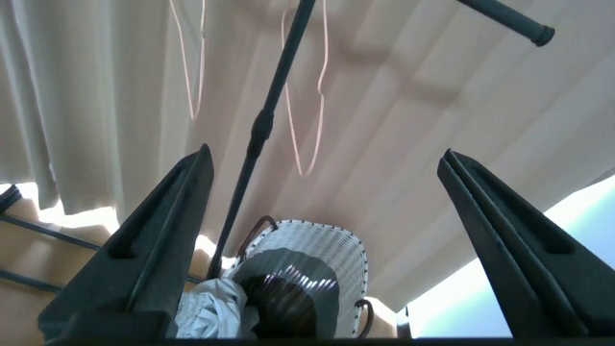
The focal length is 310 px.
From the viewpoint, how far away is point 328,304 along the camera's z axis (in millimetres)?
981

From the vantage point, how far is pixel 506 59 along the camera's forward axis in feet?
2.141

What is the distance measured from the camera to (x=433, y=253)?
3.735 ft

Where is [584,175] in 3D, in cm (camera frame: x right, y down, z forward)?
(70.9, -0.1, 79.4)

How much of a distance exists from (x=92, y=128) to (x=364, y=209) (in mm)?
809

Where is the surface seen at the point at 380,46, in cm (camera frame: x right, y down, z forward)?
(15.0, -26.7, 64.6)

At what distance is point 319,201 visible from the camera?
3.235 feet

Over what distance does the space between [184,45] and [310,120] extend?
324mm

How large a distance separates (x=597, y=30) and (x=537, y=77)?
4.61 inches

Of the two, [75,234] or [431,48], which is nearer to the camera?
[431,48]

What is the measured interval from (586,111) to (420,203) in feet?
1.511

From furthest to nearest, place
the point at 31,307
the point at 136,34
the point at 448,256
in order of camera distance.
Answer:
1. the point at 448,256
2. the point at 31,307
3. the point at 136,34

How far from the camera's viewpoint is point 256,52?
2.171 feet

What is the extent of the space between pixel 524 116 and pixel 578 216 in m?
0.336

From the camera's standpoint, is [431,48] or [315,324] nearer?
[431,48]

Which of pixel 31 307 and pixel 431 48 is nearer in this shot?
pixel 431 48

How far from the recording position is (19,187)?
1.052 meters

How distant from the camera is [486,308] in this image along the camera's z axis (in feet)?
3.207

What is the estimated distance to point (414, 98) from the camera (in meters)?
0.727

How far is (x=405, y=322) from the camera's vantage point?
1.268 meters

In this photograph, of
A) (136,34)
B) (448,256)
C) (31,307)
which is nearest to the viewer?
(136,34)

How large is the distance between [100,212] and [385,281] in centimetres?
108.4

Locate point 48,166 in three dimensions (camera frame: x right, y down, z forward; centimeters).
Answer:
(-77.9, -2.7, 92.7)
